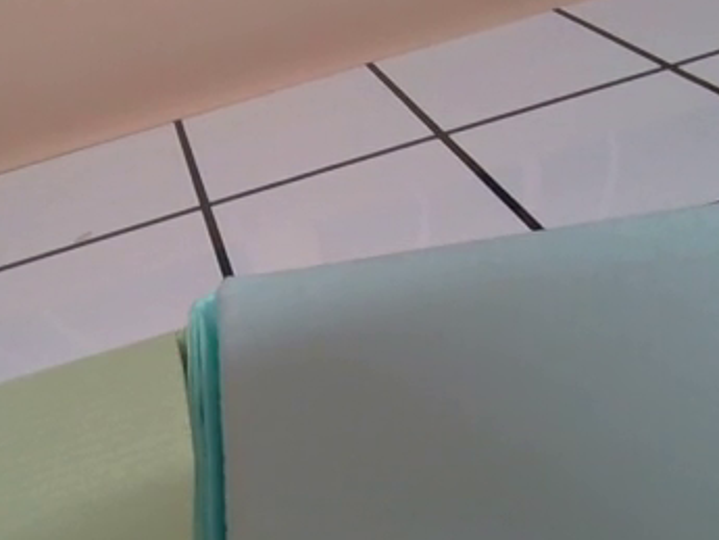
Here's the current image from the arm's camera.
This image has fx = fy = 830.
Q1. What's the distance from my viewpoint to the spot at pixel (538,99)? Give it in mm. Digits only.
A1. 357

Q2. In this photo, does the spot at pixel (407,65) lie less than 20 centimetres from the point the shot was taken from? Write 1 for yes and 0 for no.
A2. 0

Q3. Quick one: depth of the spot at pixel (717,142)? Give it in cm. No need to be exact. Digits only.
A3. 30

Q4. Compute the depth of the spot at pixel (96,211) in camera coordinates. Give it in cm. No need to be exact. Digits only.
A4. 34

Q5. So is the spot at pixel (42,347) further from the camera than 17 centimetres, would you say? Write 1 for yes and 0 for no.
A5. 1

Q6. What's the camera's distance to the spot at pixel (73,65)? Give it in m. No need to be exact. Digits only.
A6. 0.42

